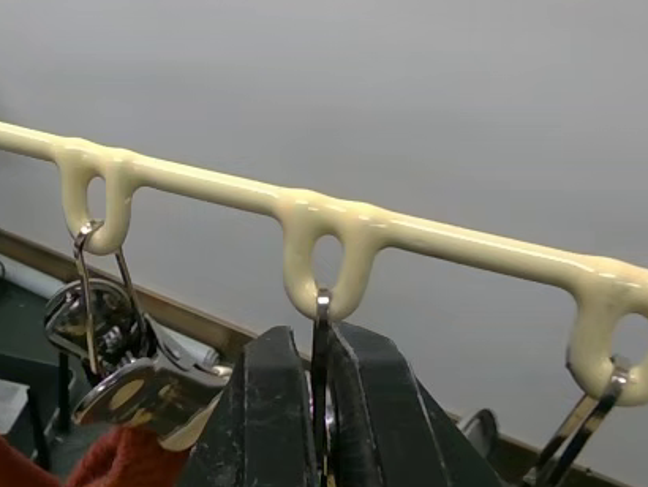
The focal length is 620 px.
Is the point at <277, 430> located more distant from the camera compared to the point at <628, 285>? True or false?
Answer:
false
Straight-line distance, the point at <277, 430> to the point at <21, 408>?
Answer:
37.5 in
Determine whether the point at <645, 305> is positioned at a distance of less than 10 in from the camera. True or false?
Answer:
true
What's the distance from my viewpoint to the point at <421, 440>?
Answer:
2.7 in
